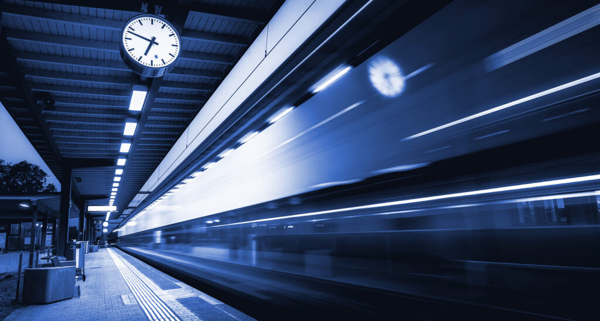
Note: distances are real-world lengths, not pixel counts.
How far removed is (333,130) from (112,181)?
20711 mm

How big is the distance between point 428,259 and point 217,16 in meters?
4.89

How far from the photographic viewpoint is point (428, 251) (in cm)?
167

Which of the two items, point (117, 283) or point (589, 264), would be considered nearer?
point (589, 264)

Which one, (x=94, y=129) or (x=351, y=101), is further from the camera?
(x=94, y=129)

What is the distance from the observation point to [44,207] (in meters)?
16.8

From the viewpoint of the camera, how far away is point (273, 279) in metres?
3.16

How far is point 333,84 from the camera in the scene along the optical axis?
8.73ft

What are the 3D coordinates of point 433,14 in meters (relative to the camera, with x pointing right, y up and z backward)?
(0.73, 0.80, -1.87)

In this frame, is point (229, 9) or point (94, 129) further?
point (94, 129)

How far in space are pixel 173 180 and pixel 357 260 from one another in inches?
292

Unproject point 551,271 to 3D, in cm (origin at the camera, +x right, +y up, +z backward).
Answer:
(89, -39, -121)

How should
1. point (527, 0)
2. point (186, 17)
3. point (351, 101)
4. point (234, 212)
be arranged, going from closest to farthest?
1. point (527, 0)
2. point (351, 101)
3. point (234, 212)
4. point (186, 17)

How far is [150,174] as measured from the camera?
683 inches

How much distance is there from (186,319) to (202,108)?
593 cm

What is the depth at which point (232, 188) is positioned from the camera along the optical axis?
4.43 meters

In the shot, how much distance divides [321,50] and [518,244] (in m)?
2.02

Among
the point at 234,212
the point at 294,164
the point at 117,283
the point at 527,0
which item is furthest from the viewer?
the point at 117,283

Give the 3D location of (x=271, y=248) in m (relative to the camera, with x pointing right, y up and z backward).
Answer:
(-0.27, -0.84, -3.24)

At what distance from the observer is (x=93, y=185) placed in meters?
22.1

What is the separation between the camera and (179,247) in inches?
281

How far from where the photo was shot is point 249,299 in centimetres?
361

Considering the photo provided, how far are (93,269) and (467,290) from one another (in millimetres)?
11929
